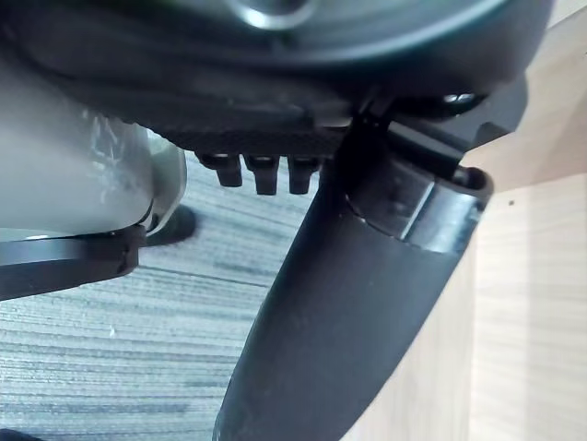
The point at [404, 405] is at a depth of 49.7cm.
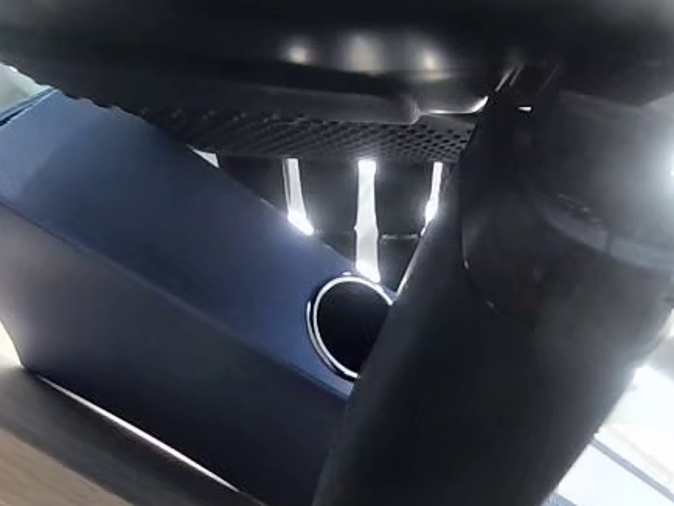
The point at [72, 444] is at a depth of 12.8cm.
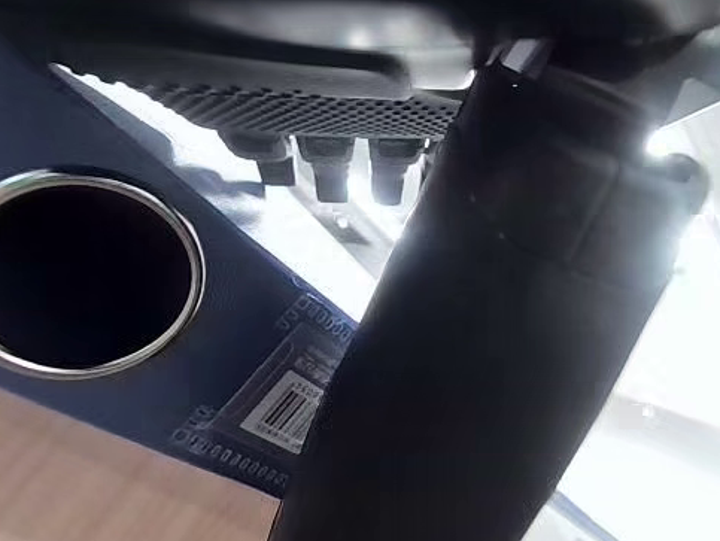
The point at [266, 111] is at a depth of 7.9cm.
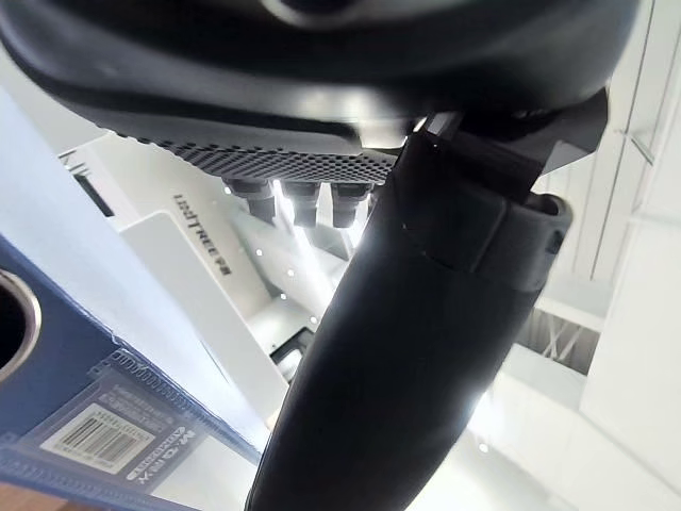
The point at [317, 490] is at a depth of 6.4cm.
